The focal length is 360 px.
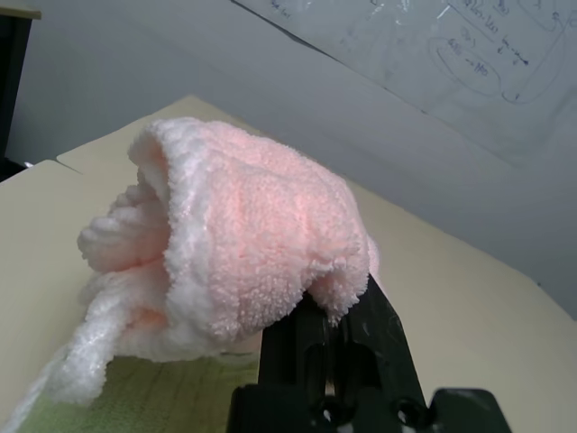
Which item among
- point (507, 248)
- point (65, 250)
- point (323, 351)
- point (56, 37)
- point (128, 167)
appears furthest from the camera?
point (507, 248)

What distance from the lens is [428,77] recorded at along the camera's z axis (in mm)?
1153

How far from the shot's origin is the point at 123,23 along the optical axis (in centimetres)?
105.4

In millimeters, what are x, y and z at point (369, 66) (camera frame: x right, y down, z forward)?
(259, -494, 1133)

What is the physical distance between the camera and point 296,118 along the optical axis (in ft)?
3.937

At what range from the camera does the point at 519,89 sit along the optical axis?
3.882ft

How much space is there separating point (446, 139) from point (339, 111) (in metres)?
0.402

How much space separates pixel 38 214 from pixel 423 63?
1167mm

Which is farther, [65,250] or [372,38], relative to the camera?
[372,38]

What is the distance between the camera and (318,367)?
7.8 cm

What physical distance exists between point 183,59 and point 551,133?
1.294 metres

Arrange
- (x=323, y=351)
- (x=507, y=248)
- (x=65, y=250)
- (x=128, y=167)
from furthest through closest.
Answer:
1. (x=507, y=248)
2. (x=128, y=167)
3. (x=65, y=250)
4. (x=323, y=351)

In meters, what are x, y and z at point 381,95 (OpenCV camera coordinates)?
(0.310, -0.415, 1.174)

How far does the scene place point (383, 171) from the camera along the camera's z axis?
129.8 centimetres

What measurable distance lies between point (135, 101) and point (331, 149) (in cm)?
67.5

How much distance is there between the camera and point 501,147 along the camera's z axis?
1.271 metres

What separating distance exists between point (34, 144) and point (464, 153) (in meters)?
1.519

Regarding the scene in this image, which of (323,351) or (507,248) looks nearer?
(323,351)

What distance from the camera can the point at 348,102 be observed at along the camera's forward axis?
118.0 centimetres

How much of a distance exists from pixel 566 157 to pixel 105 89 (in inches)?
64.54

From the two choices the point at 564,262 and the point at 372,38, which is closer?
the point at 372,38

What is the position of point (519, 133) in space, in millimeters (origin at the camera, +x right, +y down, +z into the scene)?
(825, -308, 1252)

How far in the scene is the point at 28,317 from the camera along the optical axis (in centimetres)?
22.1
